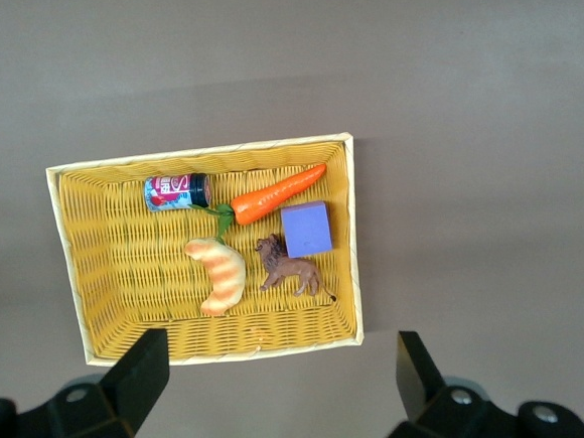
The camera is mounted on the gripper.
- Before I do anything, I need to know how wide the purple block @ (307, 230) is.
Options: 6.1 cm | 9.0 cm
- 6.1 cm
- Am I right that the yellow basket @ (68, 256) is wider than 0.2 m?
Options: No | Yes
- Yes
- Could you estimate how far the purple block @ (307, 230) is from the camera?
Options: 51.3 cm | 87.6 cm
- 51.3 cm
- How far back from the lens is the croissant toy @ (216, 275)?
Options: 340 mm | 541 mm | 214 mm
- 541 mm
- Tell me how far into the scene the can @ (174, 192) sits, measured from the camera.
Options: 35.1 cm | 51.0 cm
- 51.0 cm
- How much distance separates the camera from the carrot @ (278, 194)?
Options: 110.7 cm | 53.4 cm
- 53.4 cm
